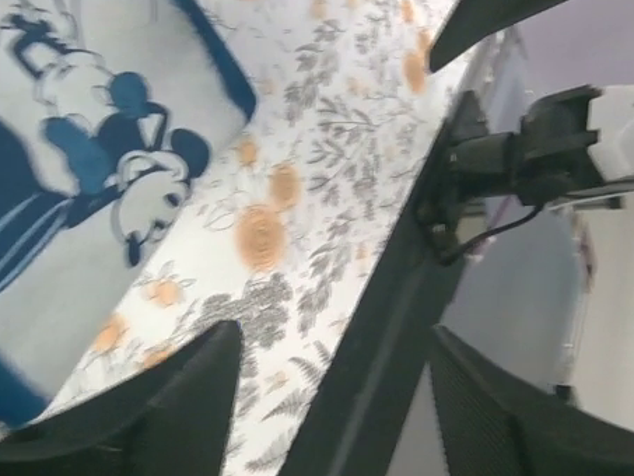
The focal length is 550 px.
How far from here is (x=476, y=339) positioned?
0.599m

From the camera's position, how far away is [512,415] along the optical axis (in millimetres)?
82

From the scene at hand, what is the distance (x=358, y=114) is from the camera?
17.32 inches

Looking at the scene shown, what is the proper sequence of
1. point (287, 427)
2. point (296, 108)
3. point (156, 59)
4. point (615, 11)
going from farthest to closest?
1. point (615, 11)
2. point (296, 108)
3. point (287, 427)
4. point (156, 59)

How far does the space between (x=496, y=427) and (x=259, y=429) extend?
0.277 m

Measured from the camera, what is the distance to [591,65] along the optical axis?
729 mm

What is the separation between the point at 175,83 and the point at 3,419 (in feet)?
0.543

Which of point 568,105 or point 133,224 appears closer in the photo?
point 133,224

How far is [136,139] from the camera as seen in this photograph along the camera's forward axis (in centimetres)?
24.6

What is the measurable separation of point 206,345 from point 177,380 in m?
0.022

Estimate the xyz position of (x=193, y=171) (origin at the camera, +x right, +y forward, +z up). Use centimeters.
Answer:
(-6.0, 27.1, 3.2)

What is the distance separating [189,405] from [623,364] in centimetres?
257.0

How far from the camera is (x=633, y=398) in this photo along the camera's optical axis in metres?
2.137

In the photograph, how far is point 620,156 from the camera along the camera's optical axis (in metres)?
0.439

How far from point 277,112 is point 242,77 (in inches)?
2.21

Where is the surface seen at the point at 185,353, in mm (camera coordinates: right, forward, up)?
(-28, 116, -24)

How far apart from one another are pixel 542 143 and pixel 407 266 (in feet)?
0.516

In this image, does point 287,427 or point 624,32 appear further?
point 624,32

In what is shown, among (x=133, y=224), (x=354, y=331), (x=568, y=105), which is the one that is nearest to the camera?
(x=133, y=224)

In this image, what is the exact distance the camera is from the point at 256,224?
34.5 centimetres

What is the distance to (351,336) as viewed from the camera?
1.368 feet

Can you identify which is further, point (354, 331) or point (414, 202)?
point (414, 202)

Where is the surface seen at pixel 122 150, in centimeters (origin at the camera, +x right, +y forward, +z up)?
(-8.3, 23.9, 3.7)
